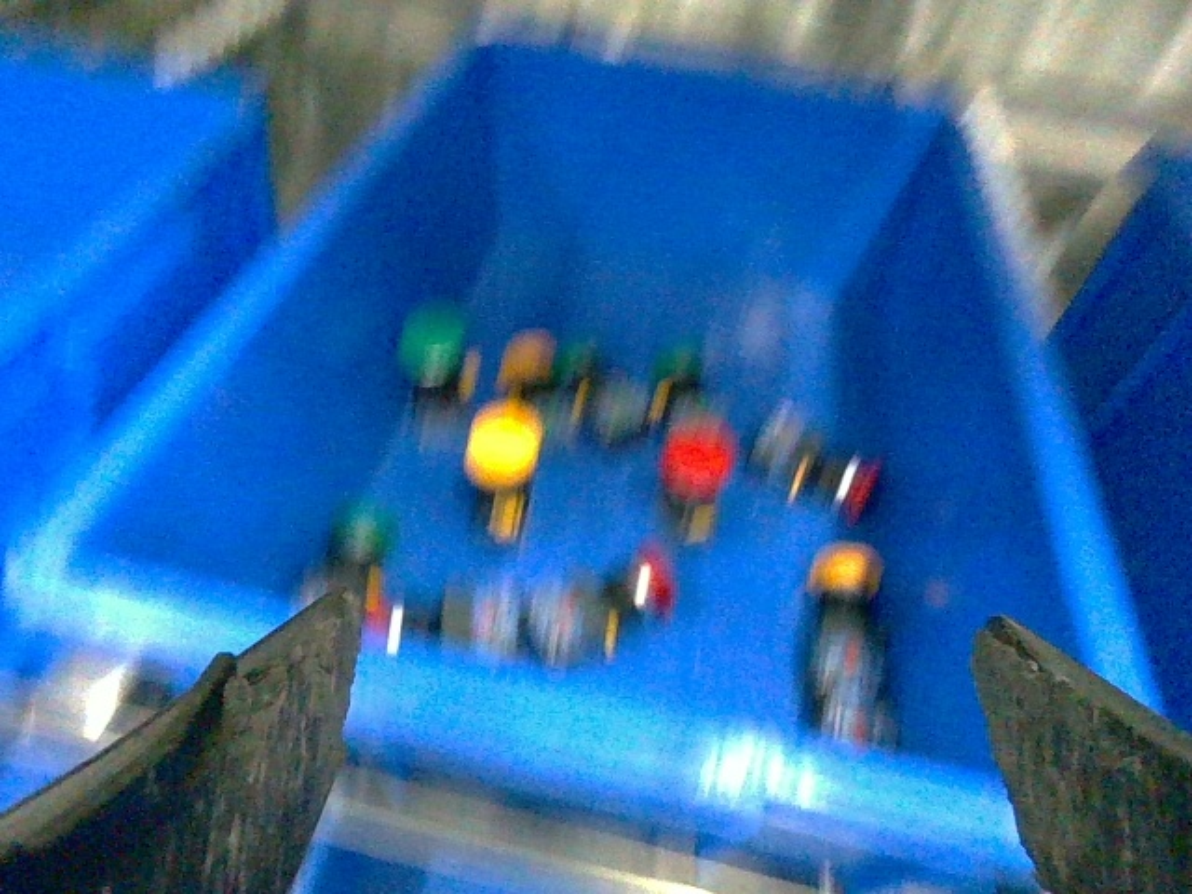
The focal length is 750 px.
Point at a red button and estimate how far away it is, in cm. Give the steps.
Location: (701, 447)
Endpoints: (662, 460), (734, 460)
Span in pixels = 734 - 662 = 72 px
True span ≈ 4.1 cm
Depth = focal length · true span / span in pixels = 750 · 4.1 / 72 = 42.7 cm
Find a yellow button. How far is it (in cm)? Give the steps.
Location: (507, 429)
Endpoints: (468, 438), (539, 453)
Span in pixels = √((539 - 468)² + (453 - 438)²) = 73 px
True span ≈ 3.9 cm
Depth = focal length · true span / span in pixels = 750 · 3.9 / 73 = 40.1 cm
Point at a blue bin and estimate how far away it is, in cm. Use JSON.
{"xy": [518, 231], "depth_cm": 63.8}
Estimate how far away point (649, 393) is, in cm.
51.3
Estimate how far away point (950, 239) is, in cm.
46.6
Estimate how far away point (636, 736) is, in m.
0.206
